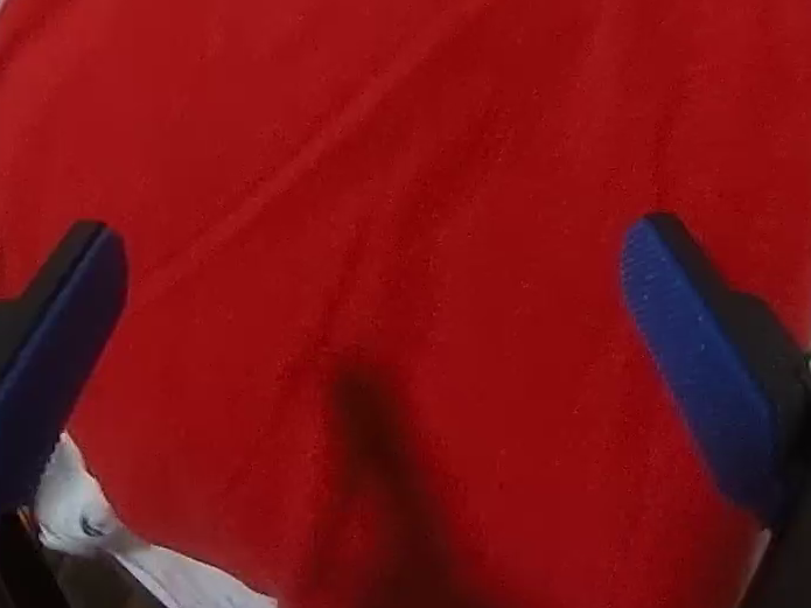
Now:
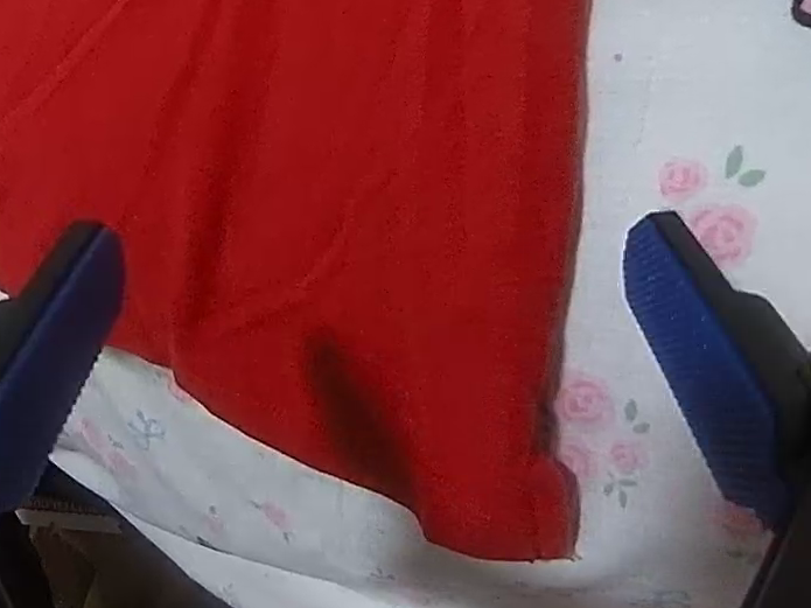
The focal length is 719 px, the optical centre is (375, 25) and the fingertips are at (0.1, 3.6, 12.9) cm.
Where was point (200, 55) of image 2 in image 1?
[334, 321]
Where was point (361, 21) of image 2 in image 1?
[540, 338]
